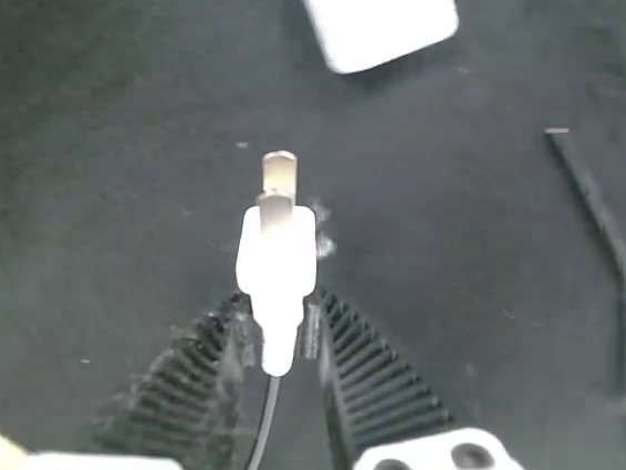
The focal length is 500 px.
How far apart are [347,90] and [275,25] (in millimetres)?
27

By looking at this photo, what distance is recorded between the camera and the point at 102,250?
0.15 metres

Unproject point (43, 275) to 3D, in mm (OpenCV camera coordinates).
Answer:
(-79, 12, 148)

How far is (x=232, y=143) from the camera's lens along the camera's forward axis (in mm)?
146

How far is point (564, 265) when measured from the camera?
0.18 meters

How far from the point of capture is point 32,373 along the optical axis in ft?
0.52

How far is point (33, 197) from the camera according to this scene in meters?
0.14

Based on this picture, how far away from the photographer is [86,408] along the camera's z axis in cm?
16.5

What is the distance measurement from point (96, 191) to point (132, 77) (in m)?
0.03

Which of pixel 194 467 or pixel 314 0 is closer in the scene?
pixel 194 467

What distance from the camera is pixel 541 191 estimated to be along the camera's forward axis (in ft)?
0.56

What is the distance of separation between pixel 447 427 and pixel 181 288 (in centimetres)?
9.8

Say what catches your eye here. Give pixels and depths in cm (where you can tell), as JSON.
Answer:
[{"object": "white block", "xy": [376, 14], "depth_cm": 12.4}, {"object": "plug", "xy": [275, 246]}]

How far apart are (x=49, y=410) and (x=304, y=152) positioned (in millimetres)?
116

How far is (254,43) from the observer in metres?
0.14

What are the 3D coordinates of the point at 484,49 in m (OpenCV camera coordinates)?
(0.052, -0.056, 0.152)

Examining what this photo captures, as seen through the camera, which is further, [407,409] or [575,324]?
[575,324]

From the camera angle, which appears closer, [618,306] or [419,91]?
[419,91]
